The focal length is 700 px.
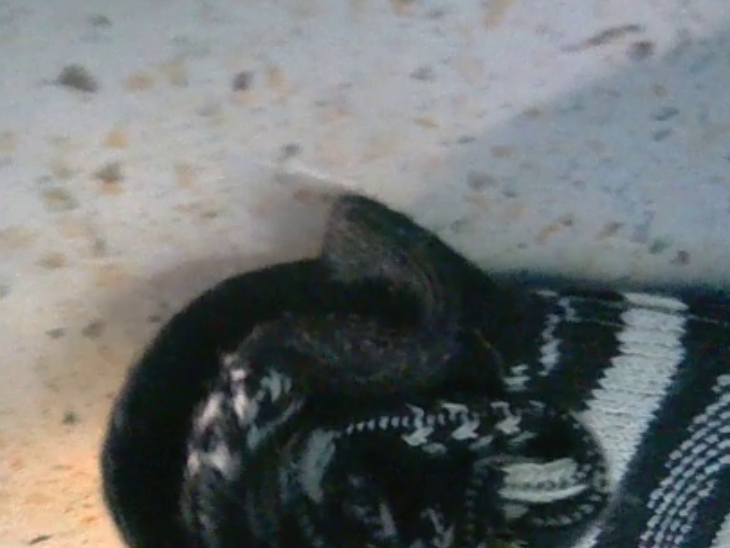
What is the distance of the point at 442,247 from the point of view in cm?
7.9

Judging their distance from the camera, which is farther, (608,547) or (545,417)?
(608,547)

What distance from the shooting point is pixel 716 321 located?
0.10m

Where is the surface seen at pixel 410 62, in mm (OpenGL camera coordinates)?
(4, 19, -65)

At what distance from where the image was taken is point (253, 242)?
7.3 centimetres

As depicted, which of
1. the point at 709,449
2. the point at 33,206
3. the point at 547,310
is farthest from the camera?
the point at 709,449

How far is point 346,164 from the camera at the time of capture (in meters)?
0.07

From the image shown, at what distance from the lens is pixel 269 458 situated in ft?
0.21

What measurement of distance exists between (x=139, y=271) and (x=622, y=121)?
0.174 ft

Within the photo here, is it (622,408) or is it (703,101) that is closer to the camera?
(703,101)

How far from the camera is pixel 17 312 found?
0.07 m

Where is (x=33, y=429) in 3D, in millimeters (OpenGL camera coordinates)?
(-41, -19, -83)

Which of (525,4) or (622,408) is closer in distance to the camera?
(525,4)

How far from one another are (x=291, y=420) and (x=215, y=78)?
0.03m

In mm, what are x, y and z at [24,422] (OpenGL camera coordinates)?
(-41, -18, -82)

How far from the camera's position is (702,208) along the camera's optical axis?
88 mm

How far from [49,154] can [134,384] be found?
0.085ft

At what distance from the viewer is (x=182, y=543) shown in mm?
66

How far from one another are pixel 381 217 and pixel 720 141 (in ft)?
0.13

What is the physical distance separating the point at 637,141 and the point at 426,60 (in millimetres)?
27

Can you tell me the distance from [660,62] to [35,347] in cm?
7.2

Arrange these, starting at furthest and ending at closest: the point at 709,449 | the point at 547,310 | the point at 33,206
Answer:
the point at 709,449 → the point at 547,310 → the point at 33,206

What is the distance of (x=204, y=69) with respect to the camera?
60 millimetres
